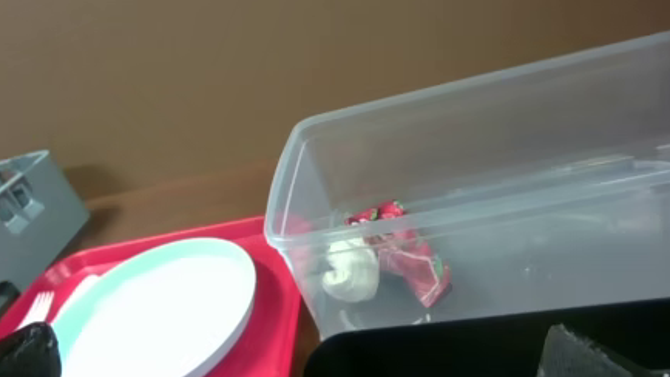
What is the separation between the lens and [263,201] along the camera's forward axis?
0.548 metres

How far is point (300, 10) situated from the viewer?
21.41 inches

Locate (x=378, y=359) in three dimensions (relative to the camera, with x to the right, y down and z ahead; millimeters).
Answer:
(25, 97, 293)

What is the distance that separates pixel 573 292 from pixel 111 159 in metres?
0.578

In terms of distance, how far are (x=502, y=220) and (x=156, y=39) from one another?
467 millimetres

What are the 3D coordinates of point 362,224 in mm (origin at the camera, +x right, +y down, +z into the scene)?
(14, 19, 276)

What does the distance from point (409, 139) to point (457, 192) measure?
7.0 centimetres

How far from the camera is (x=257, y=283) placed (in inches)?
16.65

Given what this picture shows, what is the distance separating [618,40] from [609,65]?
0.644ft

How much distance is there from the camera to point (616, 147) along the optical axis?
425 mm

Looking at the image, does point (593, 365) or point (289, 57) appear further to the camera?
point (289, 57)

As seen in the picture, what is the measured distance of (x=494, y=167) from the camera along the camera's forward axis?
1.457 ft

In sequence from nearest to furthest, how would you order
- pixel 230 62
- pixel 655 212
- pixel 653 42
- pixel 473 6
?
1. pixel 655 212
2. pixel 653 42
3. pixel 473 6
4. pixel 230 62

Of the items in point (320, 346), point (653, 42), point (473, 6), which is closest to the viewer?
point (320, 346)

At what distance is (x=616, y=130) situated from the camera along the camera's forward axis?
417 millimetres

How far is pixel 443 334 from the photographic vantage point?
0.920 ft

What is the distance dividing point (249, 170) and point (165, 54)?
173 millimetres

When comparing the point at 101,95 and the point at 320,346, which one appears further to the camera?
the point at 101,95

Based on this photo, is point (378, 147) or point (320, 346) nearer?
point (320, 346)

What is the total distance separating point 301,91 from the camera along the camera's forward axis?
1.944ft

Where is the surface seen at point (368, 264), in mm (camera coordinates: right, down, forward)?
(18, 43, 290)

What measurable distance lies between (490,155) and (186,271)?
28.9cm

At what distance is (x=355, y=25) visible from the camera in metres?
0.549
